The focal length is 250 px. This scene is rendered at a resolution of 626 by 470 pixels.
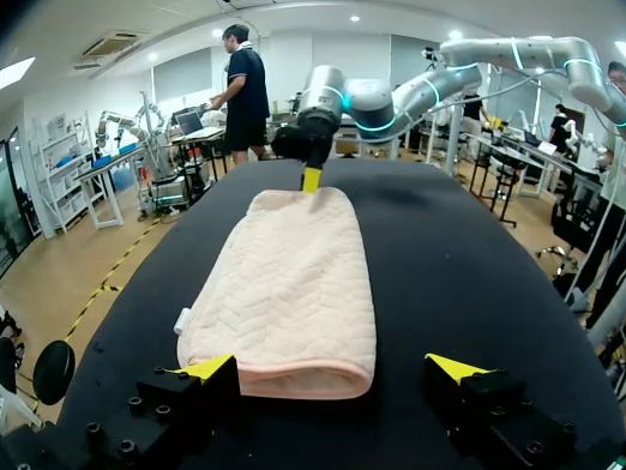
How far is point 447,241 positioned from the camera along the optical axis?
14.72 inches

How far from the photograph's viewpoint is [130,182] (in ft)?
10.194

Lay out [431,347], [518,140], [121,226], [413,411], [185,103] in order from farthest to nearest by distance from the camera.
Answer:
[185,103]
[518,140]
[121,226]
[431,347]
[413,411]

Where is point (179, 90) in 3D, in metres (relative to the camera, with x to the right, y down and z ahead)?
(-2.314, -2.554, 3.437)

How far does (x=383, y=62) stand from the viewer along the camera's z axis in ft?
11.439

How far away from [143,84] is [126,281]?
13.023 ft

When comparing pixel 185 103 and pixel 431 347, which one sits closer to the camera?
pixel 431 347

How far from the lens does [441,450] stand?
12.4 cm

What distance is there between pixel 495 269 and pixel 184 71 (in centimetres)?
485.4

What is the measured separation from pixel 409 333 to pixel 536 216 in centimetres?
326.9

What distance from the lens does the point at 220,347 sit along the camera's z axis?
7.35 inches

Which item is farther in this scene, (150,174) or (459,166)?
(459,166)

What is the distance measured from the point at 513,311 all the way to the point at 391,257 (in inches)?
7.45

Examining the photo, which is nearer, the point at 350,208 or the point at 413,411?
the point at 413,411

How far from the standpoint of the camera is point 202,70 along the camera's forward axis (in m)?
3.333

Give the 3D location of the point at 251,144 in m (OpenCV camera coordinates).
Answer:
(-0.469, -0.693, 1.810)

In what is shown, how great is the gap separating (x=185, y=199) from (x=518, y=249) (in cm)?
234.1

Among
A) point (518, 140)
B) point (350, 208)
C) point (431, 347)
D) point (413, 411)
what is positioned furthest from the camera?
point (518, 140)

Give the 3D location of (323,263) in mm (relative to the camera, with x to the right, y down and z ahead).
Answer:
(11, 31, 275)

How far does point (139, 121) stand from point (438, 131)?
336.6 centimetres

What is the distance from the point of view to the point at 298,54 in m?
3.358

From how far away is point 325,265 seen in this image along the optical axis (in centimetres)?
27.2

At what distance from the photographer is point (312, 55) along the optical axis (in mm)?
3439
